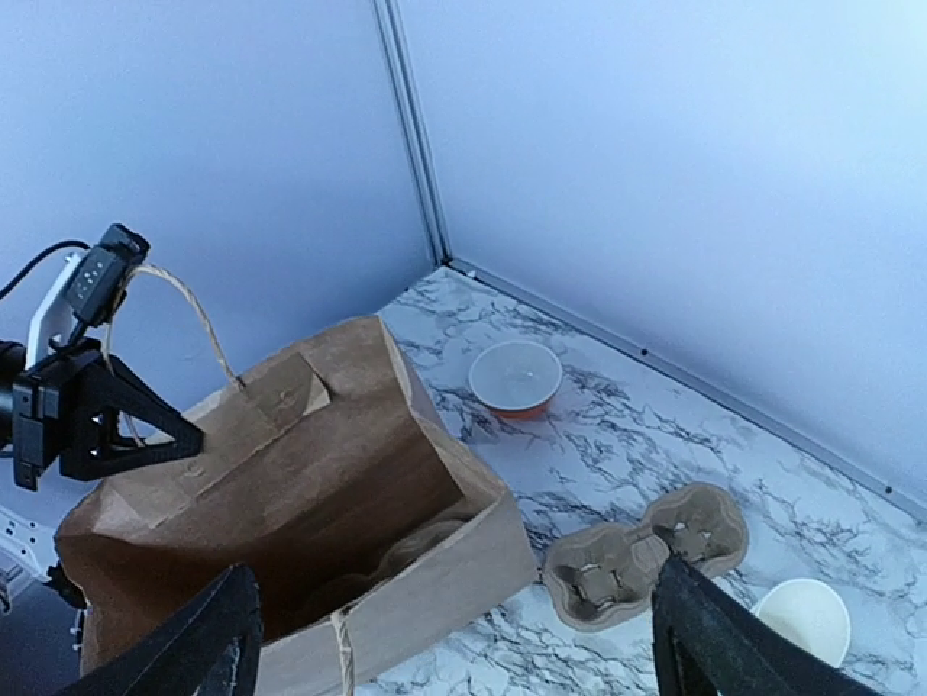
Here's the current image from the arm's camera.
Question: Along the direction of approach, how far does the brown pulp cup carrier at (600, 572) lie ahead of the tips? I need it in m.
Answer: 0.257

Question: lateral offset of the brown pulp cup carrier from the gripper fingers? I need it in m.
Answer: right: 0.156

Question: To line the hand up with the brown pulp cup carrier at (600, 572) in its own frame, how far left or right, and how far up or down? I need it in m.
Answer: right: 0.156, down: 0.333

